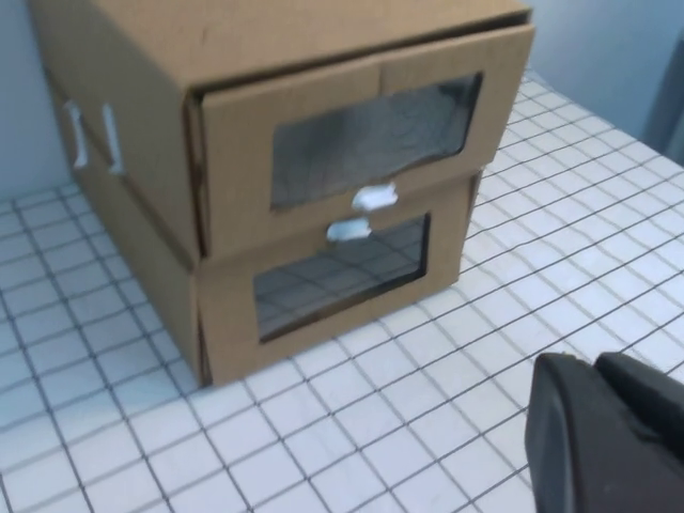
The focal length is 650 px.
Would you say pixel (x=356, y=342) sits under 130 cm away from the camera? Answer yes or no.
Yes.
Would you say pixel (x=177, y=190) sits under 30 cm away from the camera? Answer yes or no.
No.
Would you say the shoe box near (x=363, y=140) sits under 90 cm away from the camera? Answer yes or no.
Yes.
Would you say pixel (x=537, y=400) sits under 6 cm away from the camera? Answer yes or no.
No.
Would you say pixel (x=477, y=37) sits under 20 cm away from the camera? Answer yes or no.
No.
